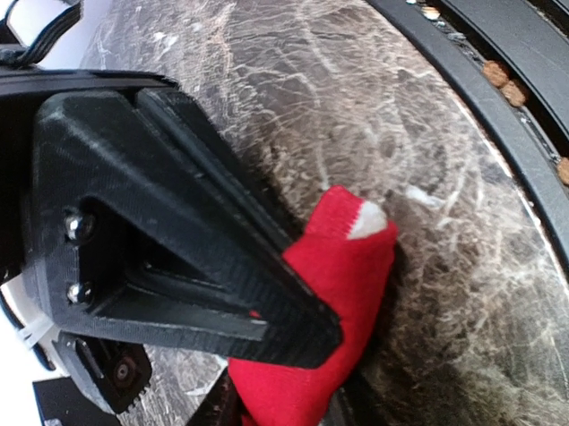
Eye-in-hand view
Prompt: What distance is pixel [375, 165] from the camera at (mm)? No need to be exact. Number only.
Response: 92

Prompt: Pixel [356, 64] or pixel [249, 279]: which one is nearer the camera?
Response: pixel [249, 279]

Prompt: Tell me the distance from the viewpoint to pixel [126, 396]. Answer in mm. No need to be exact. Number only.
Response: 111

